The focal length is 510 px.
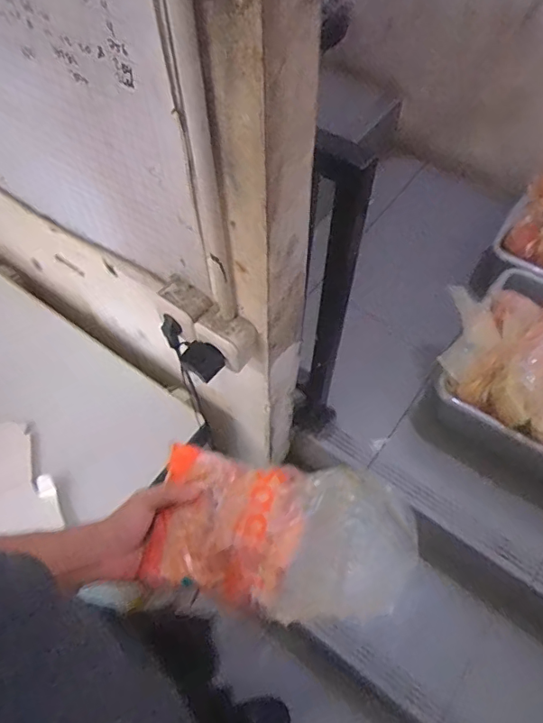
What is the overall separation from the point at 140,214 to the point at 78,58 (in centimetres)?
19.8

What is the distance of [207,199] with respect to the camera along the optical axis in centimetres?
58.0

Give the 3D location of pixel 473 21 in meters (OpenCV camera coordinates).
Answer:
(0.540, -0.912, 1.368)

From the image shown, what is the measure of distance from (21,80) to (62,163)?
134mm

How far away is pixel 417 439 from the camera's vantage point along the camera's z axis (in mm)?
1199

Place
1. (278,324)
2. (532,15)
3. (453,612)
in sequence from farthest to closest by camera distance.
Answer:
(532,15)
(453,612)
(278,324)

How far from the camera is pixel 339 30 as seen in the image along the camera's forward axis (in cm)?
52.2

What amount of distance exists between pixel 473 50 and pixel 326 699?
173.4 centimetres

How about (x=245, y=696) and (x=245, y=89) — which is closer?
(x=245, y=89)

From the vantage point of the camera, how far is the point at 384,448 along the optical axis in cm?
119.6

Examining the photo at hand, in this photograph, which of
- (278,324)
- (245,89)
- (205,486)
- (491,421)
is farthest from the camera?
(491,421)

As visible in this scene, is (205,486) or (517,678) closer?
(205,486)

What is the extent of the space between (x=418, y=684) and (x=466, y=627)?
6.60 inches

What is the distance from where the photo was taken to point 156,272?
2.637 feet

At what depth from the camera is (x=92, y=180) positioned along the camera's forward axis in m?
0.709

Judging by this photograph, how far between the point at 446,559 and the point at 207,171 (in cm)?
100.7

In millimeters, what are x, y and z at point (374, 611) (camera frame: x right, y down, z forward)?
(243, 589, 1202)

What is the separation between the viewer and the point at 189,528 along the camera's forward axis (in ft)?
1.774

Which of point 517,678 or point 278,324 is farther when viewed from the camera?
point 517,678

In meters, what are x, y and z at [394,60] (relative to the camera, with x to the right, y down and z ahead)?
(0.361, -0.881, 1.497)

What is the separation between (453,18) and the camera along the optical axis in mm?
1378

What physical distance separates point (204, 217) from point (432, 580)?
0.983 m

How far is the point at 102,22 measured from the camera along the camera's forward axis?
47.3 cm
